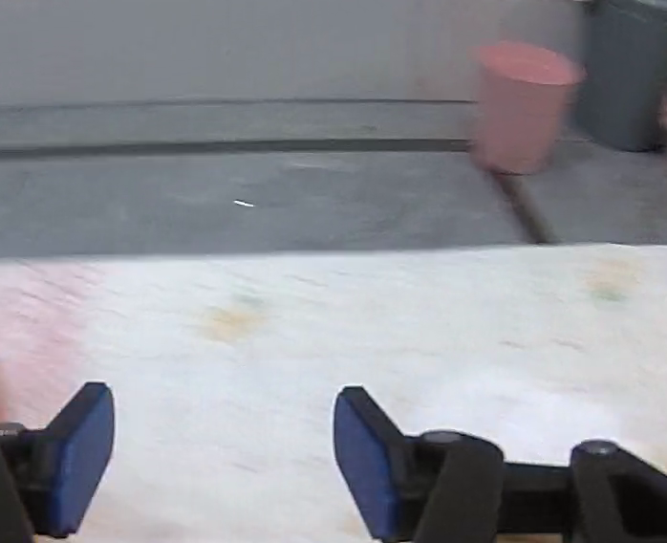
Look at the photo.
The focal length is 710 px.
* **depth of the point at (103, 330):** 0.49 m.
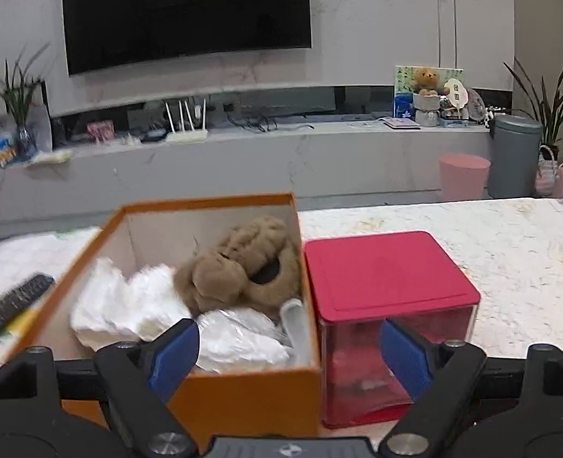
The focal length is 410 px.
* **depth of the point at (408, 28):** 1.79 m.
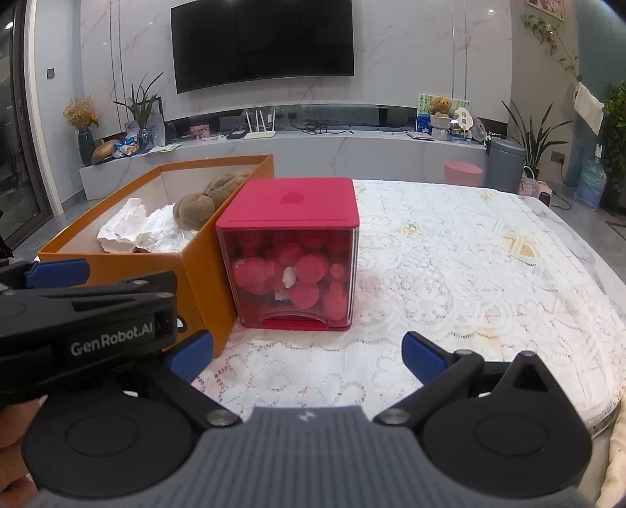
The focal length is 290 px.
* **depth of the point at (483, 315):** 0.28 m.
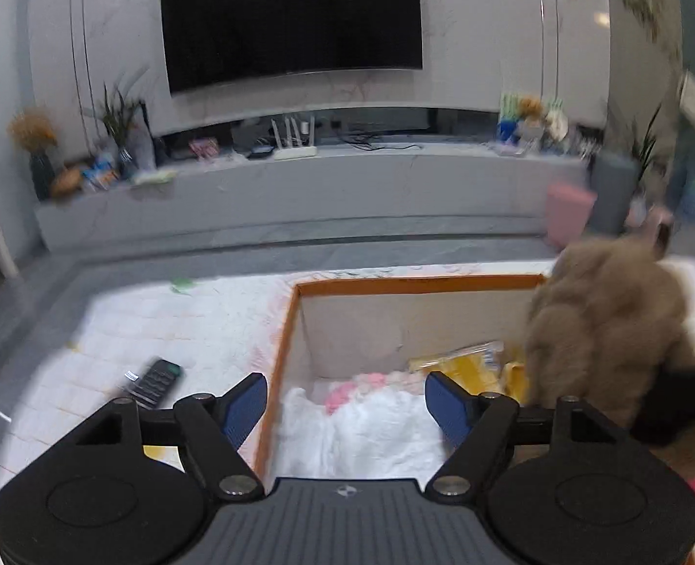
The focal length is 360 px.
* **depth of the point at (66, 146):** 1.56 m.
